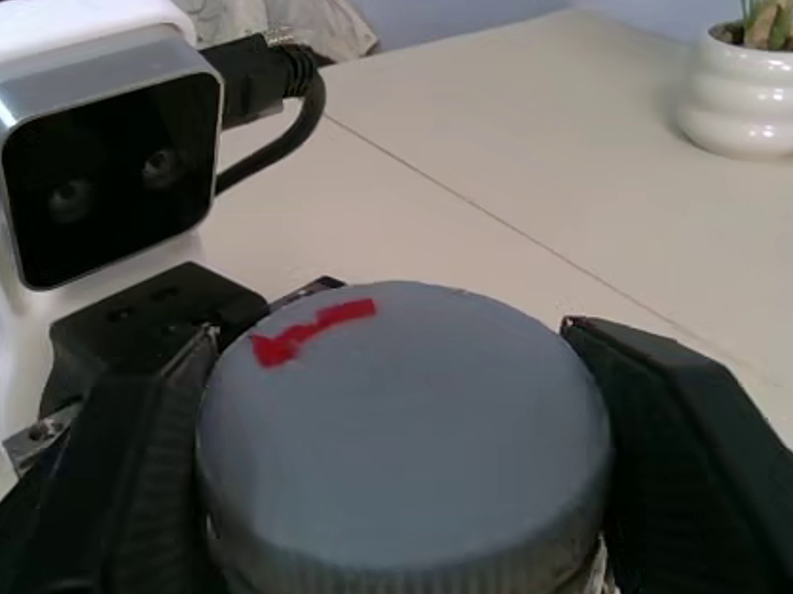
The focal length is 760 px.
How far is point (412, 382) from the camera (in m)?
0.085
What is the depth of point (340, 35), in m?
1.199
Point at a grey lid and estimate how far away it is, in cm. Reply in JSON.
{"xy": [405, 475], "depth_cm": 7.6}
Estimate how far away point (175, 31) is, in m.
0.132
